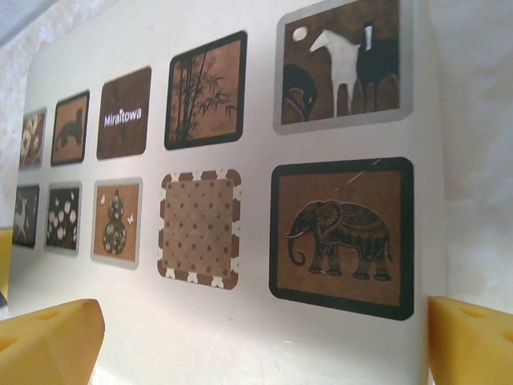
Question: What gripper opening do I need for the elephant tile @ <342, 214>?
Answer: It's about 4.1 centimeters across.

